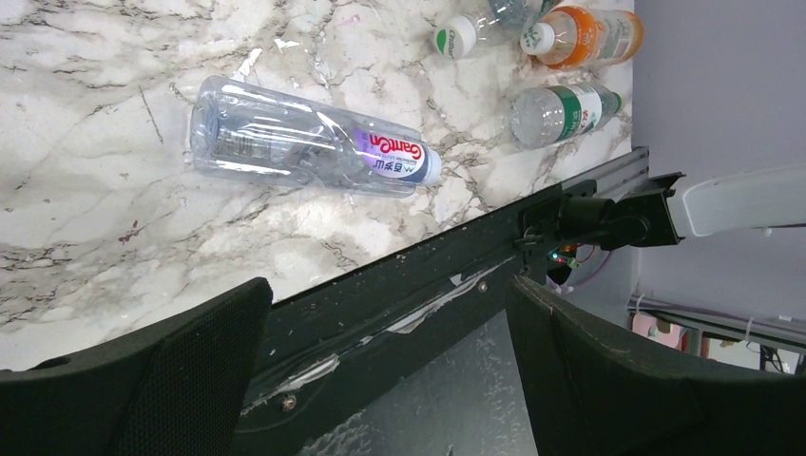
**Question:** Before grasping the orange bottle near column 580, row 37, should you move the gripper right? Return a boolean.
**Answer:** true

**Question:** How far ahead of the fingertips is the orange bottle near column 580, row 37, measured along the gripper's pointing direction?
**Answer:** approximately 34.7 centimetres

